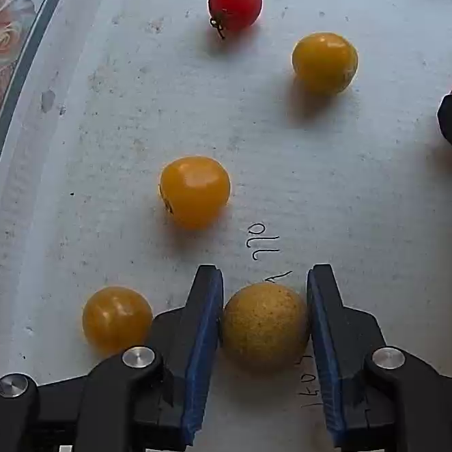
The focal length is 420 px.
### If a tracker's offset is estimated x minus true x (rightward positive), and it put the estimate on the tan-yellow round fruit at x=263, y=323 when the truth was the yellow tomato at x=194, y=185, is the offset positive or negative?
positive

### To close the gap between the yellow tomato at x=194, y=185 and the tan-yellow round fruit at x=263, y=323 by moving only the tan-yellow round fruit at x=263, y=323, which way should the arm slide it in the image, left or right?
left

